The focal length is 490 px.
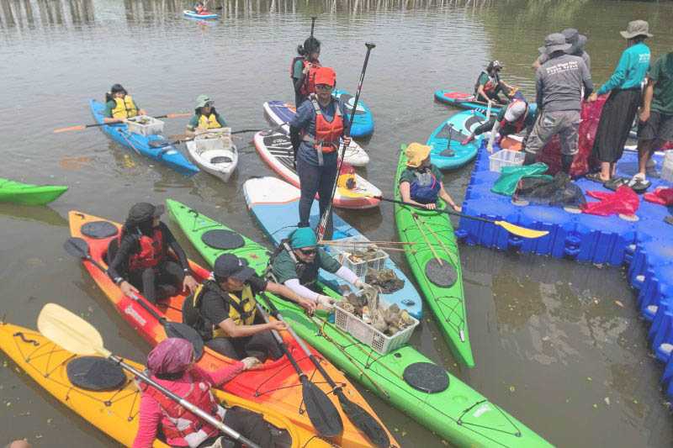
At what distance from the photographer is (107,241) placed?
631cm

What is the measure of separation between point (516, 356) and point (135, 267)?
4395mm

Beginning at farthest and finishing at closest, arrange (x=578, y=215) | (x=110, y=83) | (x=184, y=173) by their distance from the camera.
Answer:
(x=110, y=83)
(x=184, y=173)
(x=578, y=215)

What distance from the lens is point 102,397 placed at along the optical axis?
4180mm

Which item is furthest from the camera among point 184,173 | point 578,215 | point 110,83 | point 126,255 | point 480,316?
point 110,83

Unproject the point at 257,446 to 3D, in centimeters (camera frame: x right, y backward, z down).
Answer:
(-55, -336, 155)

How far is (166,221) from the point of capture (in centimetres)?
837

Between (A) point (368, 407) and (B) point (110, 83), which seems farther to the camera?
(B) point (110, 83)

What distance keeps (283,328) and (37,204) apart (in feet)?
20.7

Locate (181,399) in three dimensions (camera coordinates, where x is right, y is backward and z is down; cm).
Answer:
(-105, -327, 119)

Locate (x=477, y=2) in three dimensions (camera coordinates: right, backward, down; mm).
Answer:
(11474, -39500, -18085)

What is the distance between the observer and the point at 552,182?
24.9 feet

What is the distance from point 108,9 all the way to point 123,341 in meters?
29.2

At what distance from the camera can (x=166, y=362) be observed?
10.4 ft

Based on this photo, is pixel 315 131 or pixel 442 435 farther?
pixel 315 131

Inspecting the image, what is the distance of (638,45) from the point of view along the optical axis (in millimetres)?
6797

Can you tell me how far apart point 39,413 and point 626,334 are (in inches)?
257

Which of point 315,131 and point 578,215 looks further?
point 578,215

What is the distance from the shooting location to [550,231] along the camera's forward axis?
7.16 metres

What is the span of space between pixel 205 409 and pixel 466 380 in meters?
2.87

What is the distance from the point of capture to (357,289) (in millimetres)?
5598

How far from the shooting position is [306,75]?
812 cm

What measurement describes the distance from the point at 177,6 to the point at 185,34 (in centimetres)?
965
